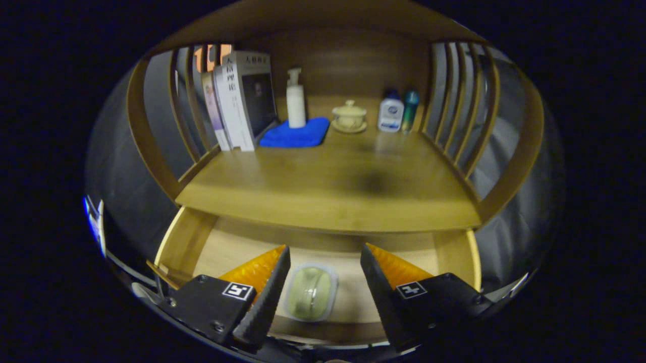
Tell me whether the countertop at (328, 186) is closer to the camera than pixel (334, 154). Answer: Yes.
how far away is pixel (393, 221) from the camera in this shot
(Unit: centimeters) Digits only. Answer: 18
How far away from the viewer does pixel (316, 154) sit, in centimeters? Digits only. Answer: 30
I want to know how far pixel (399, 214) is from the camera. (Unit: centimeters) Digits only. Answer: 19
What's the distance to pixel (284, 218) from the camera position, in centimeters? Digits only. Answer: 19
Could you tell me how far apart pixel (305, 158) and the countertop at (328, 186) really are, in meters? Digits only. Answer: 0.09
